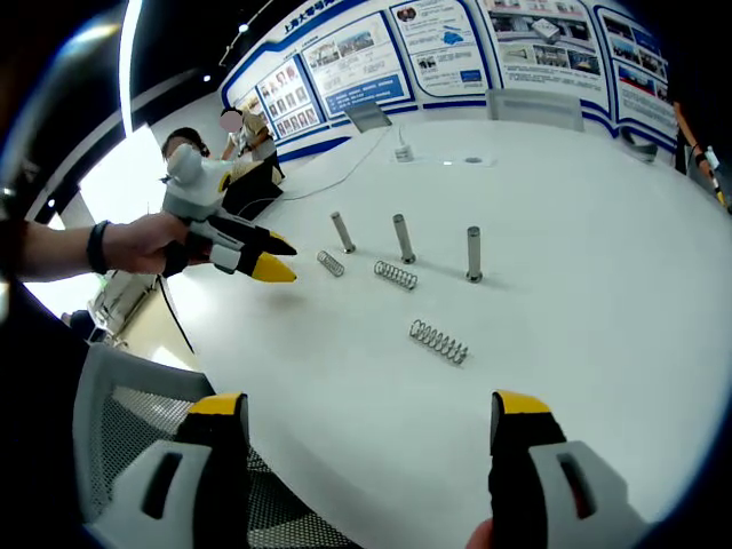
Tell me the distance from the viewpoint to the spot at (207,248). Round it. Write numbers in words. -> twenty centimetres
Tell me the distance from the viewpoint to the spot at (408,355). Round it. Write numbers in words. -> nineteen centimetres
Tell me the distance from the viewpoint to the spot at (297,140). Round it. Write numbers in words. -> two hundred ninety-three centimetres
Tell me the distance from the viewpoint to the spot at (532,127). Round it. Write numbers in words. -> fifty-nine centimetres
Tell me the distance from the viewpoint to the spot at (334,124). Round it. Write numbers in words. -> two hundred forty-four centimetres
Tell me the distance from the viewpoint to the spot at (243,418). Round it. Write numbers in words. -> eight centimetres
